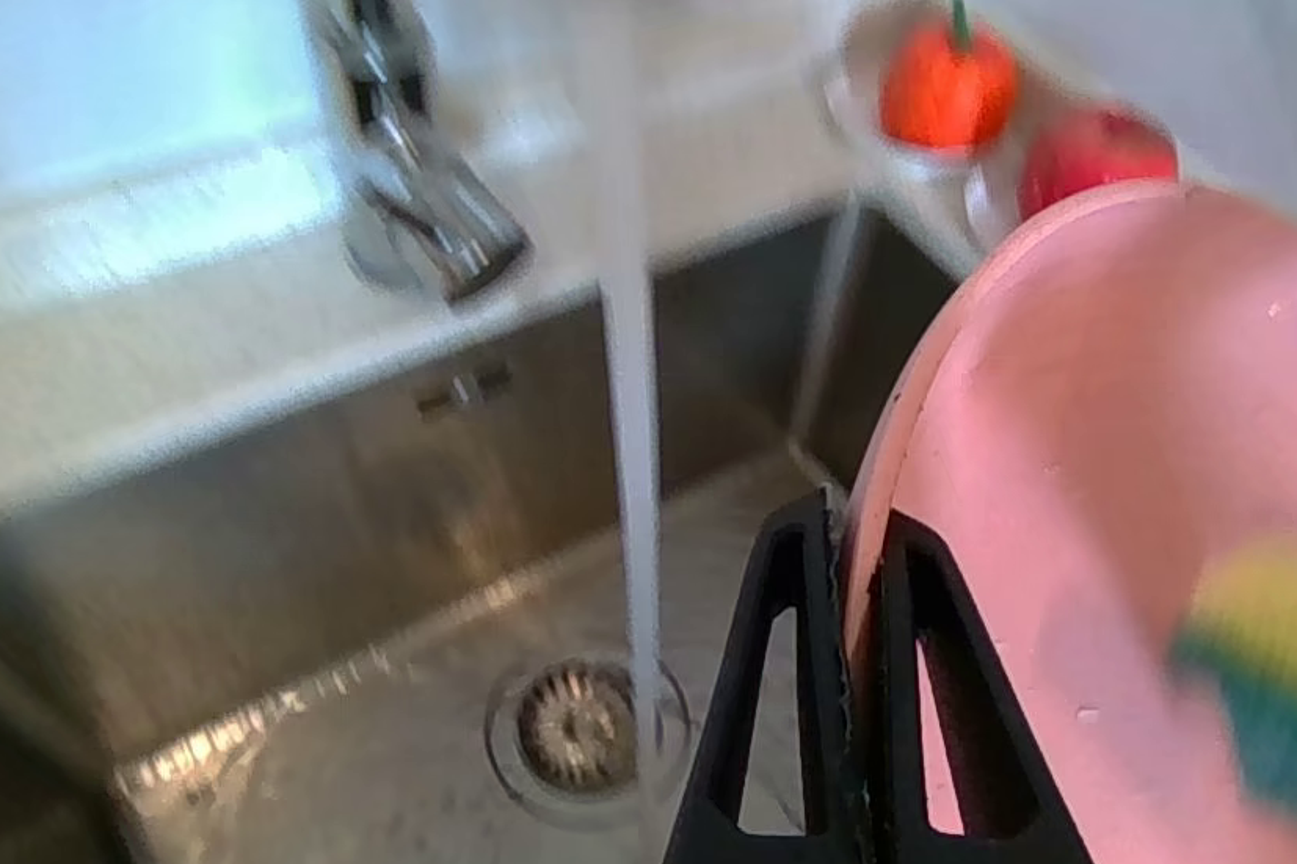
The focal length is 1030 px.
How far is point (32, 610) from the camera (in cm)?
44.9
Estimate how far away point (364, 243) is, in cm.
46.9
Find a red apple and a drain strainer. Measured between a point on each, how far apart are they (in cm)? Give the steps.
Red apple: at (1104, 143), depth ≈ 49.7 cm
Drain strainer: at (560, 707), depth ≈ 64.3 cm
Difference in the image plane ≈ 41.3 cm
Depth difference = 64.3 − 49.7 = 14.6 cm
Distance = √(difference in the image plane² + depth difference²) = √(41.3² + 14.6²) = 43.8 cm
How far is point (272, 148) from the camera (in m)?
0.462
